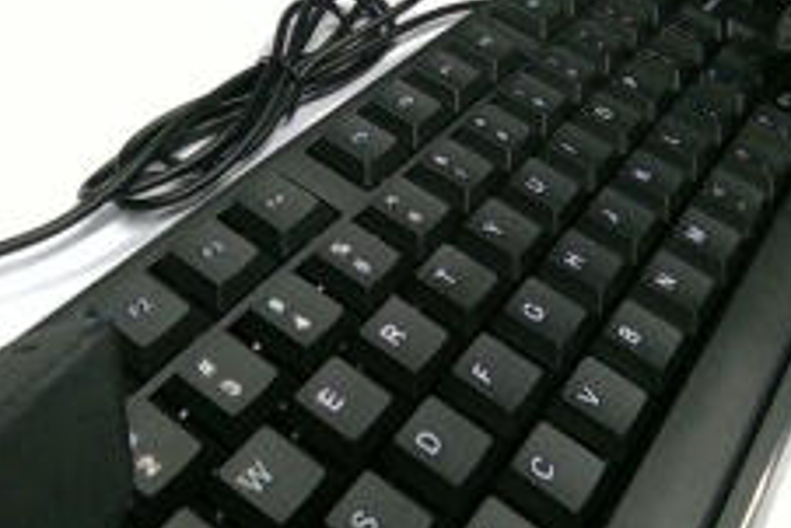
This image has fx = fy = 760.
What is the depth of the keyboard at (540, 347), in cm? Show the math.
True span ≈ 13.2 cm
Edge pixels: (197, 207), (780, 446)
Span in pixels = √((780 − 197)² + (446 − 207)²) = 630 px
Depth = focal length × true span / span in pixels = 760 × 13.2 / 630 = 15.9 cm
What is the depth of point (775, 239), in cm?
18.5
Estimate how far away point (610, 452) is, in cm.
14.5
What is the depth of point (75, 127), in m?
0.203
